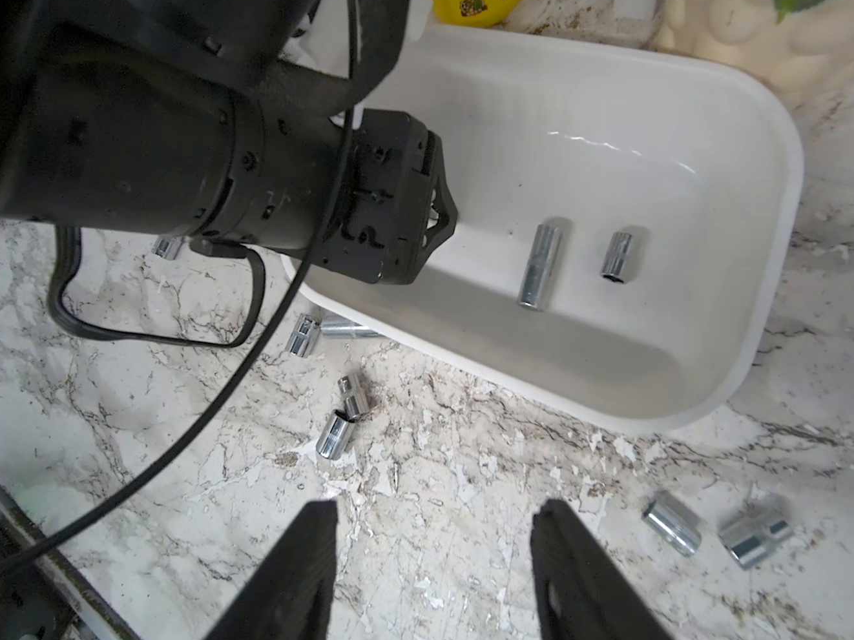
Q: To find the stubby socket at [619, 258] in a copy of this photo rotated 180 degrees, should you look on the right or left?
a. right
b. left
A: b
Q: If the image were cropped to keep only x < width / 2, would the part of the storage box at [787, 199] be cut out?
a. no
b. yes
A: b
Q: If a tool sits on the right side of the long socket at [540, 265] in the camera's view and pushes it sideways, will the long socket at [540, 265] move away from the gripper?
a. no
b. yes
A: a
